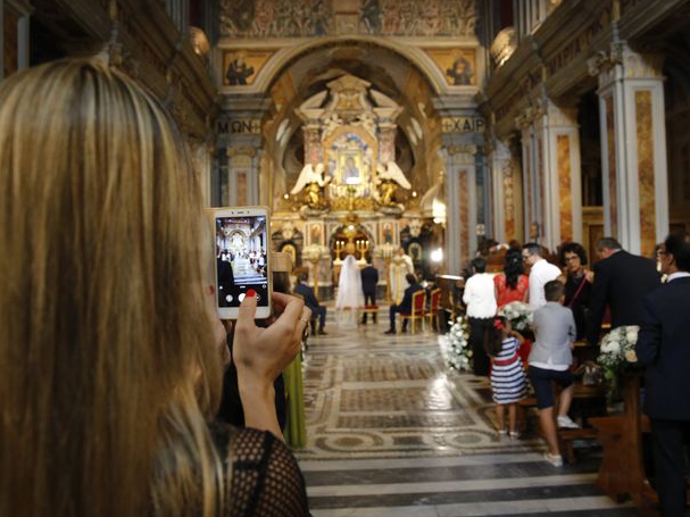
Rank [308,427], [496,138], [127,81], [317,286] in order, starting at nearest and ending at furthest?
[127,81], [308,427], [496,138], [317,286]

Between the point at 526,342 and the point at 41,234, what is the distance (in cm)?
667

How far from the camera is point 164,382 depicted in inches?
31.4

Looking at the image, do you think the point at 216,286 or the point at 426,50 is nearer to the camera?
the point at 216,286

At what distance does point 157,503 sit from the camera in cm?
76

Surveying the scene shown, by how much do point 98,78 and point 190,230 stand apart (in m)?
0.23

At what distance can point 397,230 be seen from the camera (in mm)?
27307

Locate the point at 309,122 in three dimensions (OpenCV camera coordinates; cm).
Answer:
(-163, -632, 2818)

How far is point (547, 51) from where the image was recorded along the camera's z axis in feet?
42.3

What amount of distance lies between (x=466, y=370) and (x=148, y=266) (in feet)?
29.4

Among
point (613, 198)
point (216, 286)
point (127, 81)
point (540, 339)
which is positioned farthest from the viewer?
point (613, 198)

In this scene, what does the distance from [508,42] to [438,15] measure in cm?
367

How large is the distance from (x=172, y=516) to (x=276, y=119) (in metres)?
23.4

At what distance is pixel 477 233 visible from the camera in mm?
18474

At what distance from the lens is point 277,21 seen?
753 inches

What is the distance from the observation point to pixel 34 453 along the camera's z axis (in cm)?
72

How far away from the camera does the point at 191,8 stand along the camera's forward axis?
653 inches

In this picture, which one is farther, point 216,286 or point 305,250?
point 305,250

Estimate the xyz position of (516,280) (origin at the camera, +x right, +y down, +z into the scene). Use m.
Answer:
(2.02, 0.25, 7.15)

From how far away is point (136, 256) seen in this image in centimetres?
78

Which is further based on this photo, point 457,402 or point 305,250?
point 305,250

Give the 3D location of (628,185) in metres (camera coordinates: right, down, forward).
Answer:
(4.47, -1.15, 9.59)

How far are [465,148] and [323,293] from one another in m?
9.41
